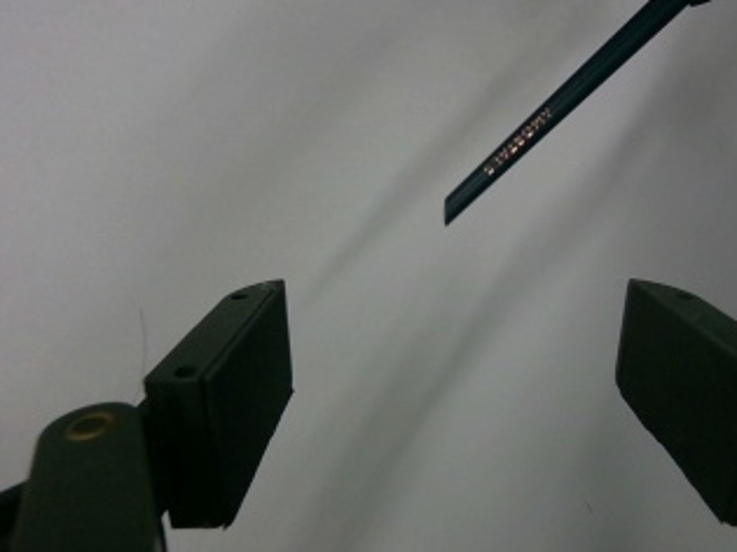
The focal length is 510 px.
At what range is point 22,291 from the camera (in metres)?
0.18

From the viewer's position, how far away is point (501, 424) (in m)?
0.16

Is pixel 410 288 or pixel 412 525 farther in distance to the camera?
pixel 410 288

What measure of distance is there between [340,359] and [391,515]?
5.1 cm

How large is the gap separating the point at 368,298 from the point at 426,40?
0.384ft

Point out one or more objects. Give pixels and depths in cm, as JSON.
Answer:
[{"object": "pencil", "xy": [553, 111], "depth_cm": 14.3}]

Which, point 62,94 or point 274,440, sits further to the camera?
point 62,94

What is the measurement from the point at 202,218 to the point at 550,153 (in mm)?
134

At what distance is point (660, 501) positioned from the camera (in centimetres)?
14.9

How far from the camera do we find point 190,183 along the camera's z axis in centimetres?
19.7

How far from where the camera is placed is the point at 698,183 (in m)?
0.18

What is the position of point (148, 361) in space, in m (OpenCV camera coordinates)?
(-0.072, 0.028, 0.174)

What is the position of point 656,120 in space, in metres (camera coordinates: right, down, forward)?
(0.117, -0.064, 0.196)

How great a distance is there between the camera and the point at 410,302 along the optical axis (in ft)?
0.58

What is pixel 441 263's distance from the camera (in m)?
0.18

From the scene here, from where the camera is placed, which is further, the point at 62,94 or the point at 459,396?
the point at 62,94

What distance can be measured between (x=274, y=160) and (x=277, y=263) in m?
0.04

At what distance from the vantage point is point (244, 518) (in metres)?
0.16
